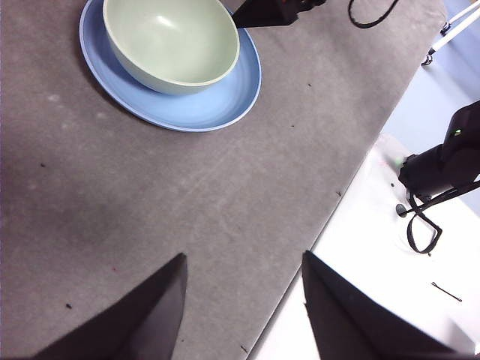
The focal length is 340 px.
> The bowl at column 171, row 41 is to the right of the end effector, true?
No.
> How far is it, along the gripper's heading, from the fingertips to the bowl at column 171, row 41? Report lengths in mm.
The bowl at column 171, row 41 lies ahead of the gripper tips, along the gripper axis, by 332 millimetres.
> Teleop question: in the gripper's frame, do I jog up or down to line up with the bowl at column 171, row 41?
To aim directly at the bowl at column 171, row 41, the end effector must shift, in its own frame, up.
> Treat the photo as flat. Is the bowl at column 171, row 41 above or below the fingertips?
The bowl at column 171, row 41 appears above the fingertips in the photo.
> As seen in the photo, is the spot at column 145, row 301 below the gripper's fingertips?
Yes.
